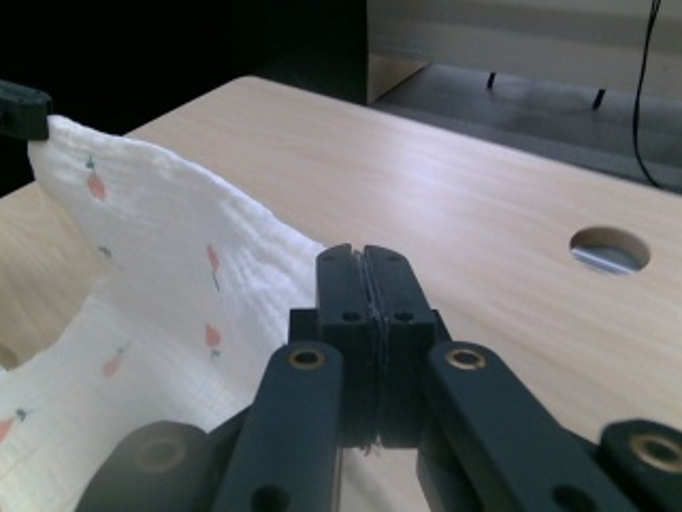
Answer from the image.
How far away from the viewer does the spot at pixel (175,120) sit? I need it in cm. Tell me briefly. The distance from the camera to the spot at pixel (175,120) is 61.3cm.
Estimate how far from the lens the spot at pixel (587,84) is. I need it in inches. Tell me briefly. The spot at pixel (587,84) lies at roughly 53.1in from the camera.
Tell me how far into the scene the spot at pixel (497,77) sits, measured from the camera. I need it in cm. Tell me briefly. In this image, the depth of the spot at pixel (497,77) is roughly 198.5cm.
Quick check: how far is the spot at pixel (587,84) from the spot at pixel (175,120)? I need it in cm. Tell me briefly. The Euclidean distance from the spot at pixel (587,84) to the spot at pixel (175,120) measures 122.0cm.
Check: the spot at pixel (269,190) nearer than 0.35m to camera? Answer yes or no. no
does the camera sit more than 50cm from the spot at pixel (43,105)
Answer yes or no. no
